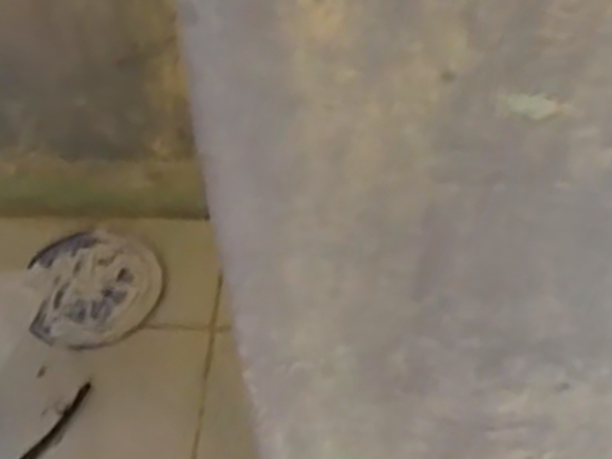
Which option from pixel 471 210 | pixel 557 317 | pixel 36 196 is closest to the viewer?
pixel 471 210

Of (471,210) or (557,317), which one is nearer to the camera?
(471,210)

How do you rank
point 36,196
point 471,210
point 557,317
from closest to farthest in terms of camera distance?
1. point 471,210
2. point 557,317
3. point 36,196

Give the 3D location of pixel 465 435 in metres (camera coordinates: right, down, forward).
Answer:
(0.066, 0.085, 0.399)

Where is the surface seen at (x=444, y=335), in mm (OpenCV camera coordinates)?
(49, 37, 340)

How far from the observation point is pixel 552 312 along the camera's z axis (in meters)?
0.32

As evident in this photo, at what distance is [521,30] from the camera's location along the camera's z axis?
0.761 ft

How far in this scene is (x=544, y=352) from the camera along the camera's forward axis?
345 millimetres

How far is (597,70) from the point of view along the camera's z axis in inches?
9.47

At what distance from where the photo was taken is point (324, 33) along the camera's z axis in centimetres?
23.6

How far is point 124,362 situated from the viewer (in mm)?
858

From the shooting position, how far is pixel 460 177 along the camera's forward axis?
0.901 ft

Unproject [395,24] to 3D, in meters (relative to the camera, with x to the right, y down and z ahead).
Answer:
(0.022, -0.049, 0.233)

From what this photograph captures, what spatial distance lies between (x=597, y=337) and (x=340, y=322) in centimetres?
9.0

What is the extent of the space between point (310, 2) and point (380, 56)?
0.95 inches

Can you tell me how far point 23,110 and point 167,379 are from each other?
0.27 metres

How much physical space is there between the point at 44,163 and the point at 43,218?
7.6 cm

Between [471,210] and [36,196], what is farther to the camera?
[36,196]

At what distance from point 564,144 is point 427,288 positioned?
76mm

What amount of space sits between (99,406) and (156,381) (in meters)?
0.05

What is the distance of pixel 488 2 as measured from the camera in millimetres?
226

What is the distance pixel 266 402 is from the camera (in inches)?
14.94
